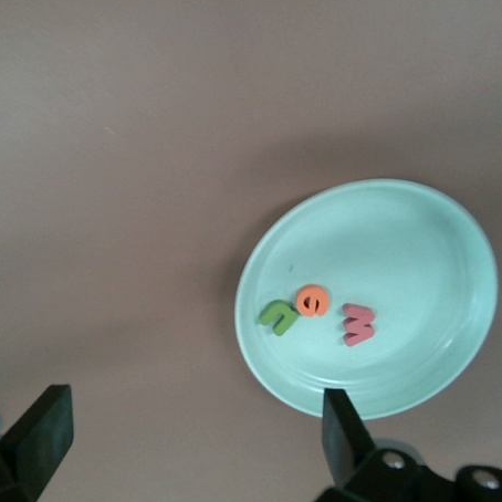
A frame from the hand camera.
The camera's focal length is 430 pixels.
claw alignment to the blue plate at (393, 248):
right 14 cm, up 3 cm
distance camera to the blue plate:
33 cm
